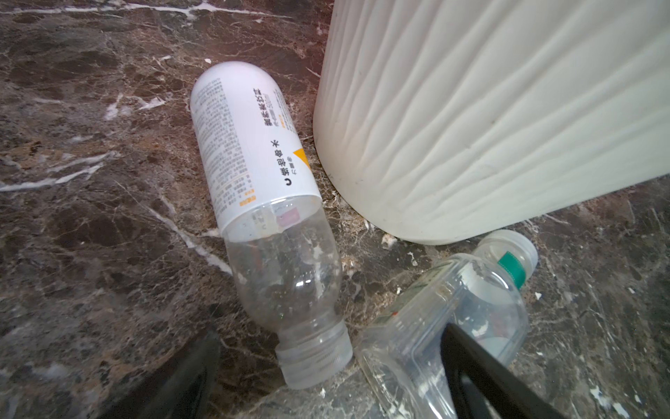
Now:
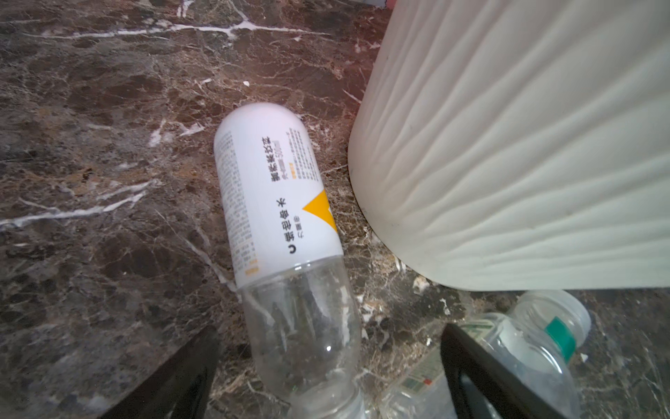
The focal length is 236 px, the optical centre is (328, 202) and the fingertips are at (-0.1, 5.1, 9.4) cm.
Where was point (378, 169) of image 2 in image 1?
[338, 127]
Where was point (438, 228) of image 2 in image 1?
[394, 172]
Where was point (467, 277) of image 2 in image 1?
[427, 224]
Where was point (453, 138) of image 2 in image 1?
[394, 70]
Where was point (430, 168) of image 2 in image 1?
[379, 112]
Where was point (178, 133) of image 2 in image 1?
[137, 107]
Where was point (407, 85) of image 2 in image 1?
[353, 30]
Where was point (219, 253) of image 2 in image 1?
[186, 219]
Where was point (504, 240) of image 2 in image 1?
[449, 167]
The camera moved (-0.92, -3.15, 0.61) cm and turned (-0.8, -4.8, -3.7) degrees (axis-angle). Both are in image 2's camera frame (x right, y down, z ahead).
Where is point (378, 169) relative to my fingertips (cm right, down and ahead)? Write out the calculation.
Same point in image 1: (338, 127)
Lens distortion: small
Corrected for the turn = (338, 127) rotated by (0.8, 4.8, 3.7) degrees = (363, 124)
Disparity in y = 124 − 169 = -45 px
Pixels from centre = 124 − 202 = -78 px
Depth = (focal length × move down − pixels from centre × move ahead) / disparity = (236 × (-3.15) − (-78) × 0.61) / (-45) = (-743.4 − (-47.58)) / (-45) = -695.82 / (-45) = 15.5 cm
Right of the camera ≈ 3.2 cm
Down from the camera ≈ -2.0 cm
From the fingertips = (right, down, depth) − fingertips = (3.2, -2.0, 15.5) − (-0.1, 5.1, 9.4) = (3.3, -7.1, 6.1) cm
Would the fingertips close on that exact spot? no
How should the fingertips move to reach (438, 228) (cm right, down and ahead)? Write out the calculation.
Same point in image 1: (394, 172)
Lens distortion: small
Corrected for the turn = (394, 172) rotated by (0.8, 4.8, 3.7) degrees = (418, 173)
Disparity in y = 173 − 228 = -55 px
Pixels from centre = 173 − 202 = -29 px
Depth = (focal length × move down − pixels from centre × move ahead) / disparity = (236 × (-3.15) − (-29) × 0.61) / (-55) = (-743.4 − (-17.69)) / (-55) = -725.71 / (-55) = 13.2 cm
Right of the camera ≈ 6.2 cm
Down from the camera ≈ 1.3 cm
From the fingertips = (right, down, depth) − fingertips = (6.2, 1.3, 13.2) − (-0.1, 5.1, 9.4) = (6.3, -3.8, 3.8) cm
Would the fingertips close on that exact spot? no
